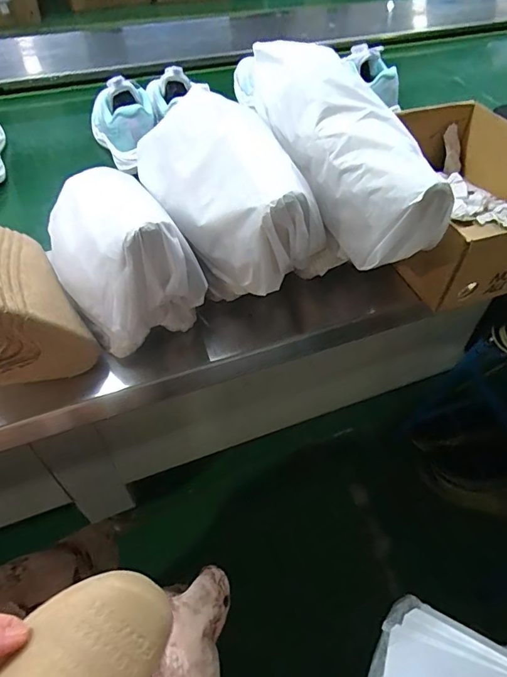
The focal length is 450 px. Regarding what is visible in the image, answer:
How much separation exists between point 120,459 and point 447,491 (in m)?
0.728

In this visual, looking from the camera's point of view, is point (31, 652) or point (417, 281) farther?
point (417, 281)

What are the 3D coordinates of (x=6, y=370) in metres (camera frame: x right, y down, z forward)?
(-0.210, 0.027, 0.382)

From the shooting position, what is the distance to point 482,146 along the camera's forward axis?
0.640m

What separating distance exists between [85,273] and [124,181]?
137mm

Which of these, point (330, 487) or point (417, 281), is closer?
point (417, 281)

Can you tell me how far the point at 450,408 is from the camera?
107.6 cm

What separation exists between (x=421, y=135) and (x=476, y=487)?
0.769m

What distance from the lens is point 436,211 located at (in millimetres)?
345

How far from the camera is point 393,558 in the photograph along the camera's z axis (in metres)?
1.001

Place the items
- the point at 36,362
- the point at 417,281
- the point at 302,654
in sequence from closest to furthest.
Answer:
the point at 36,362 → the point at 417,281 → the point at 302,654

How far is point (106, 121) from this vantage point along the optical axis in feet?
2.284

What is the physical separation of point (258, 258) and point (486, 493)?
89.8 centimetres

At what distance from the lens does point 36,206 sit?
0.688 m

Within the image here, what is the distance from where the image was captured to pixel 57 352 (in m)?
0.397

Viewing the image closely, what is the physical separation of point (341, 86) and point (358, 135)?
0.209 feet

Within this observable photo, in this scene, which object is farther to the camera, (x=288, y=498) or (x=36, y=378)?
(x=288, y=498)

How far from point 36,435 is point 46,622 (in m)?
0.159

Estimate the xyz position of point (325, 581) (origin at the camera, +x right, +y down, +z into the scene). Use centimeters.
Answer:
(16.2, 54.3, 100.7)

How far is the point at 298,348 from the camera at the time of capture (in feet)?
1.617

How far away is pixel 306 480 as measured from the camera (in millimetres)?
1104

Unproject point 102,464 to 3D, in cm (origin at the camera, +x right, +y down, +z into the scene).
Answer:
(-27.3, 22.7, 81.3)

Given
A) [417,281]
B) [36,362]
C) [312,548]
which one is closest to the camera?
[36,362]
